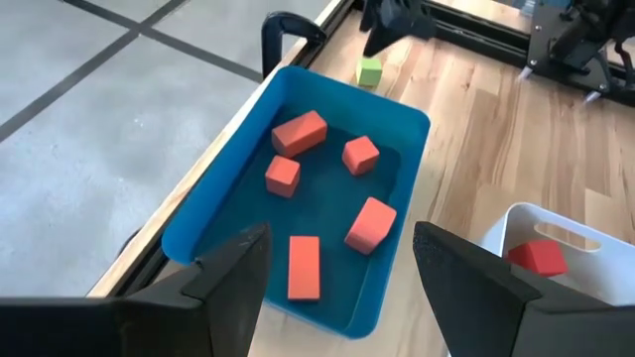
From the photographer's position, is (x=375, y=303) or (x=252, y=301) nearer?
(x=252, y=301)

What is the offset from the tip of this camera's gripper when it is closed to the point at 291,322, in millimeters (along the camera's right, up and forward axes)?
(-37, -112, 188)

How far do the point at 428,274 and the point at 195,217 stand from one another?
25.3 centimetres

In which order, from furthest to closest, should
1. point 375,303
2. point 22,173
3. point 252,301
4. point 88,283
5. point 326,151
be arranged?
point 22,173, point 88,283, point 326,151, point 375,303, point 252,301

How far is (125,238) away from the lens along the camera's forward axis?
3.802ft

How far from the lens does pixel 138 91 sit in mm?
1523

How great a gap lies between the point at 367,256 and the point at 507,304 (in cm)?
28.1

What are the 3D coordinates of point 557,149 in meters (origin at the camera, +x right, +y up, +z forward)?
(0.330, 0.045, 0.442)

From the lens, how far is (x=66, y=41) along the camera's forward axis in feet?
5.429

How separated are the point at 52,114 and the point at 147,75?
1.435 ft

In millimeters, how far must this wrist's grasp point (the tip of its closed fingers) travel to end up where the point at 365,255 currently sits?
238

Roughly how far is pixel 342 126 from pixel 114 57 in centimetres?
172.0

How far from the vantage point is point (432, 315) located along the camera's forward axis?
312mm

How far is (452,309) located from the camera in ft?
0.267

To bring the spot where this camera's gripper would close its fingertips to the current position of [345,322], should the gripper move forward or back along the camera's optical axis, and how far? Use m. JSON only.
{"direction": "forward", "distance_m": 0.192}

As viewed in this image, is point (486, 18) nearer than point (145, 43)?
Yes

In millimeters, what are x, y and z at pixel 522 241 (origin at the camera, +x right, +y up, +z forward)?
(212, -63, 333)

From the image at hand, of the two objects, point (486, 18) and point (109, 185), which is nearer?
point (486, 18)

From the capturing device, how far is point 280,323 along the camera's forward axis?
0.971 ft

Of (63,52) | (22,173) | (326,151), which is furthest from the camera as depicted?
(63,52)

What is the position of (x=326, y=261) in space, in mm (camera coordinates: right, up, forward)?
(7, -82, 329)

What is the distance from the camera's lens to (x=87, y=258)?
111.0 centimetres

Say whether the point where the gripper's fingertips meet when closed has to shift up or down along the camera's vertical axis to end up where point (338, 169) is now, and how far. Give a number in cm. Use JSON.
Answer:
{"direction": "up", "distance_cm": 3.4}

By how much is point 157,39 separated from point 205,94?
1.677 ft

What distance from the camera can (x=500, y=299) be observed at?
63mm

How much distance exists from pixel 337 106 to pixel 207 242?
0.716ft

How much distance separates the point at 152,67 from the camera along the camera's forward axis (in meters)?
1.615
